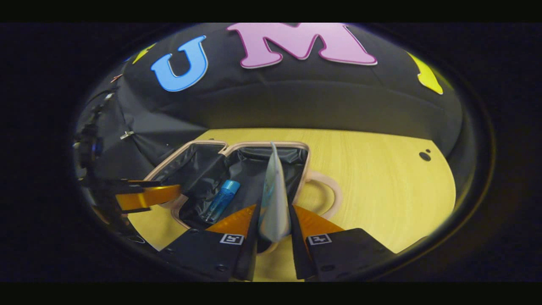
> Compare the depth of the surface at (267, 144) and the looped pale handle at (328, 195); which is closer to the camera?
The looped pale handle at (328, 195)
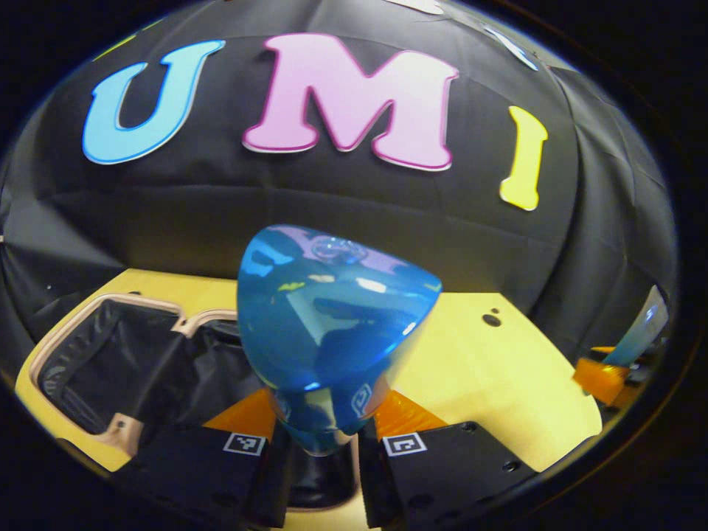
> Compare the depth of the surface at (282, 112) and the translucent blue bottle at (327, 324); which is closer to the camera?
The translucent blue bottle at (327, 324)
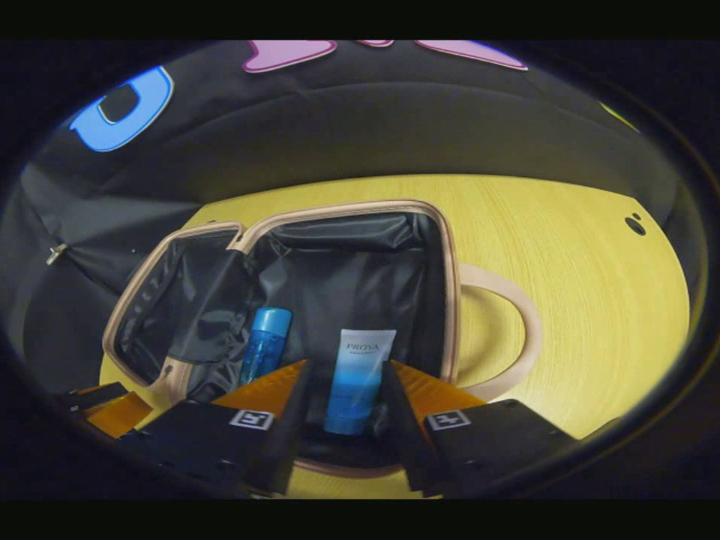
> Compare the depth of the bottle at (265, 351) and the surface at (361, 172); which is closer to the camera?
The bottle at (265, 351)
